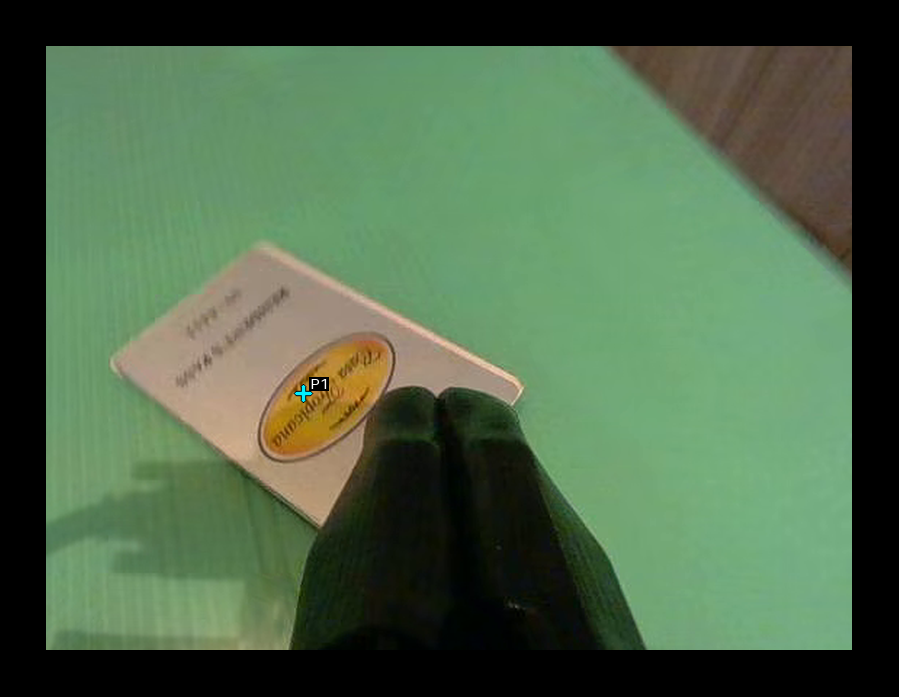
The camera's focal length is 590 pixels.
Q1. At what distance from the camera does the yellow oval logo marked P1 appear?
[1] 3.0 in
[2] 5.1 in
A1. 2

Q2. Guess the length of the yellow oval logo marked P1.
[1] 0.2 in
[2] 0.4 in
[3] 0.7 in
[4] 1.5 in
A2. 4

